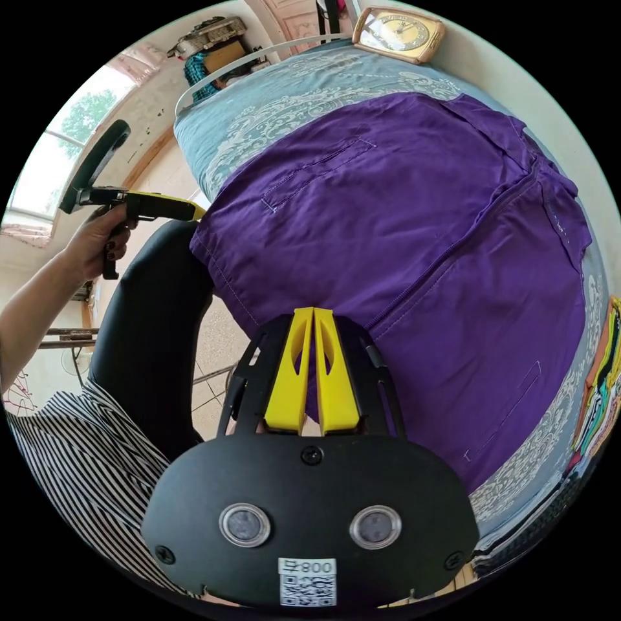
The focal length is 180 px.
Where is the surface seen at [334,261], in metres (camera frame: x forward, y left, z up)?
(0.153, -0.019, 0.046)

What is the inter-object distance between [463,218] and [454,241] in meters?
0.032

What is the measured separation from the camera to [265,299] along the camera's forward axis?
162mm

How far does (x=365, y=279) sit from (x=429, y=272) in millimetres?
59

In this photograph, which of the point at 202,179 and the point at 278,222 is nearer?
the point at 278,222

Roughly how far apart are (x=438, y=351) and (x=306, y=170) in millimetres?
222

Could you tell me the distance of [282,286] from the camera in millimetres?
156

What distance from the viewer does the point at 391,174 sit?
0.474 feet

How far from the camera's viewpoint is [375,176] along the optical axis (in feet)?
0.483

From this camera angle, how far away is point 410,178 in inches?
5.55

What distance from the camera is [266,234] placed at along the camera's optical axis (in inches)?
5.97

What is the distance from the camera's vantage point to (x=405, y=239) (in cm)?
14.4

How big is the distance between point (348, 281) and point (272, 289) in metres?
0.067

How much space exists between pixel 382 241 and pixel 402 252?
2.0 cm

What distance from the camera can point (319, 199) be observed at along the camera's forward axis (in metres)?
0.153

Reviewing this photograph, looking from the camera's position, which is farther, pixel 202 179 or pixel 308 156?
pixel 202 179

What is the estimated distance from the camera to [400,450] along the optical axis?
0.142ft

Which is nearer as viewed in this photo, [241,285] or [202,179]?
[241,285]

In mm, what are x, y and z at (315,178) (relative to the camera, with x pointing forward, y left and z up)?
(153, -3, 137)

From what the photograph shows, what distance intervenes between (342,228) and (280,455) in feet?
0.544

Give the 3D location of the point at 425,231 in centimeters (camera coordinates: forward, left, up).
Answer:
(14.0, -10.5, 7.8)
